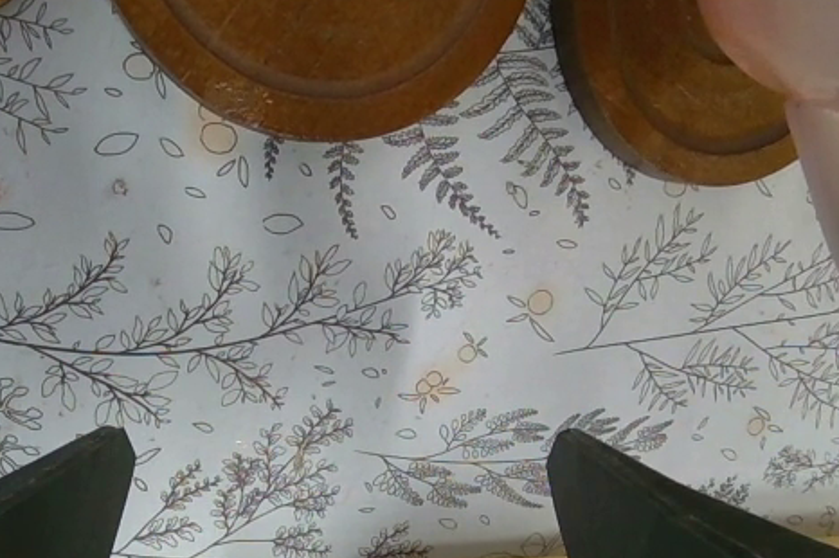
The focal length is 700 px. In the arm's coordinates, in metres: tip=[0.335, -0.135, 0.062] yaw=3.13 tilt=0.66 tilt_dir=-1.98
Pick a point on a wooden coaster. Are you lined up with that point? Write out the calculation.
Wooden coaster: pixel (312, 27)
Going straight down, the gripper lands at: (286, 374)
Error right in the image ~ 0.005 m
Error up in the image ~ 0.089 m
Image right, in the arm's axes = (cos(yaw), sin(yaw)) = (cos(3.13), sin(3.13)) = (-1.000, 0.012)
Image up, in the arm's axes = (-sin(yaw), cos(yaw)) = (-0.012, -1.000)
Move = error right * image right + error up * image up = 0.005 * (-1.000, 0.012) + 0.089 * (-0.012, -1.000) = (-0.006, -0.089) m
Goal = tip + move = (0.335, -0.135) + (-0.006, -0.089) = (0.329, -0.224) m
Length of the move = sqrt((-0.006)**2 + (-0.089)**2) = 0.089 m
Lined up (within 0.02 m)? 0.089 >= 0.02, so no
